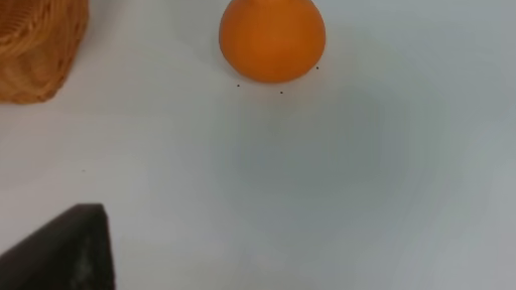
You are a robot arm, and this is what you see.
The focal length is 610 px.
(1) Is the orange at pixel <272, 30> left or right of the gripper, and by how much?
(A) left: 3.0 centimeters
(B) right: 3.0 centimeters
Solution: A
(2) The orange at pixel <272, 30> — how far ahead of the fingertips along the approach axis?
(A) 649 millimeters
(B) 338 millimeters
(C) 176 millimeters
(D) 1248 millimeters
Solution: B
